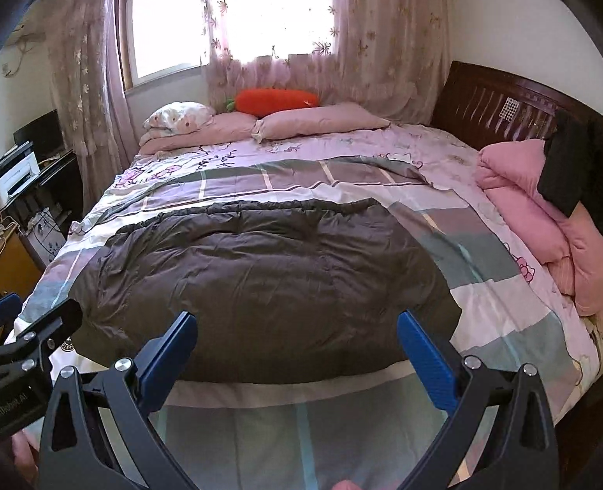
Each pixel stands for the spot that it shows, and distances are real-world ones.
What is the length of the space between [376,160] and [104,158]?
1.62 metres

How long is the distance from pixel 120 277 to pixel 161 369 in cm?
31.8

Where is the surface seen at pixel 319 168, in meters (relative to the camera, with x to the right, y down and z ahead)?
(0.057, -0.249, 0.755)

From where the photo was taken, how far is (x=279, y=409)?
244 millimetres

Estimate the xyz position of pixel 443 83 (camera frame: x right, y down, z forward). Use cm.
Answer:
(102.1, -116.1, 121.2)

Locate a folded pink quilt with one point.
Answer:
(537,224)

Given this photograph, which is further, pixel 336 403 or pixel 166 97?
pixel 166 97

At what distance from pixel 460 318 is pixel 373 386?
0.648 feet

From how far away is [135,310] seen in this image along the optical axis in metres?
0.25

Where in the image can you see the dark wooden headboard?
(498, 100)

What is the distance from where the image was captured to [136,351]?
230mm

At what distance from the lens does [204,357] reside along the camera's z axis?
0.784ft

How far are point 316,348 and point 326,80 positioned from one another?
1493mm

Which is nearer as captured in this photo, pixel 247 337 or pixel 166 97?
pixel 247 337

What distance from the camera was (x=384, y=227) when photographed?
0.35m

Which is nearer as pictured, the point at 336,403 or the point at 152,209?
the point at 336,403

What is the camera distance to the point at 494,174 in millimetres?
600

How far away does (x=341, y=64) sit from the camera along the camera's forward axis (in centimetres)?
115.6

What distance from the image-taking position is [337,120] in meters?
1.08
